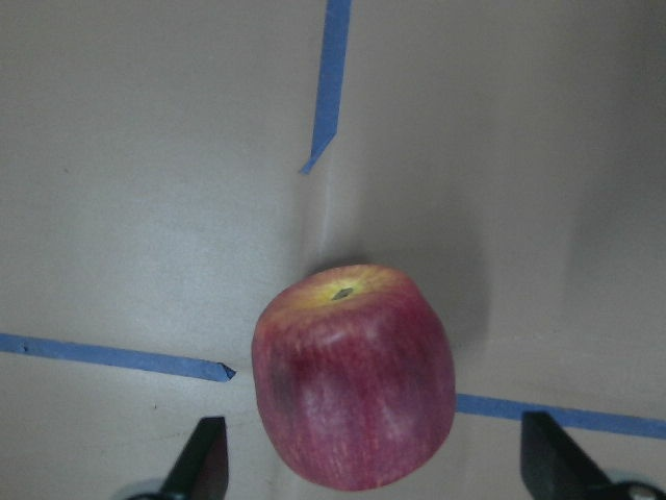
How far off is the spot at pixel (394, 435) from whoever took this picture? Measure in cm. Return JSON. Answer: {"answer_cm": 15.6}
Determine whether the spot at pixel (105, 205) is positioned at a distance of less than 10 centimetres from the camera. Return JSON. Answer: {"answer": false}
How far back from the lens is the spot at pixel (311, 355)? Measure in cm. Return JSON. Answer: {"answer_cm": 15.8}
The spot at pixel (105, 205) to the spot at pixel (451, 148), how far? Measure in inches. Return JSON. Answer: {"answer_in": 6.1}
